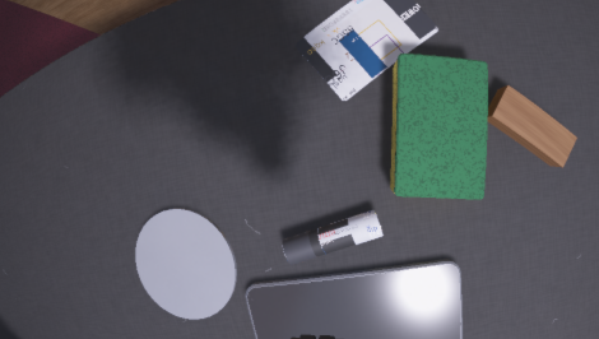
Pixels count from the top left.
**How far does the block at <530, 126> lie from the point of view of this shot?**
197 mm.

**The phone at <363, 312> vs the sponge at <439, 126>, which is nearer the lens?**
The sponge.

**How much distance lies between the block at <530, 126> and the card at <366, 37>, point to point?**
125 mm.

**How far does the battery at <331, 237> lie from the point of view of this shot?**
221 mm.

